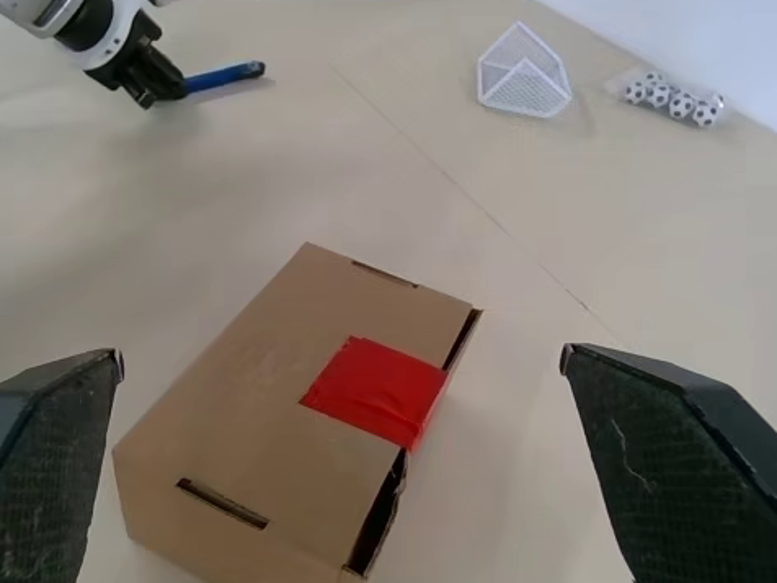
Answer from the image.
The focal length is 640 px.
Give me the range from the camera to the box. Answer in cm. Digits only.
21.4
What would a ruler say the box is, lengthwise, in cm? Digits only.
15.5
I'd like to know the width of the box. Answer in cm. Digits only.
9.0
